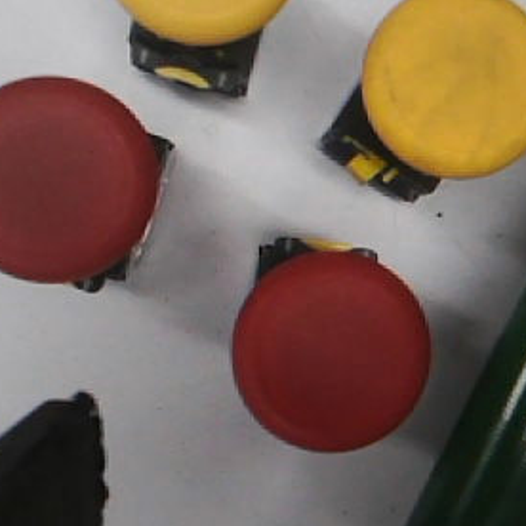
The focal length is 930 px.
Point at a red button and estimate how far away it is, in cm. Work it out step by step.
Position in the image: (52, 168)
Edges: (51, 79), (51, 281)
Size in the image = 281 − 79 = 202 px
True size ≈ 3.7 cm
Distance = focal length × true size ÷ size in the image = 930 × 3.7 ÷ 202 = 17.0 cm
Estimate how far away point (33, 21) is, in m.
0.244
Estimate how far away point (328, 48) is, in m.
0.253
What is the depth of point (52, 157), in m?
0.172
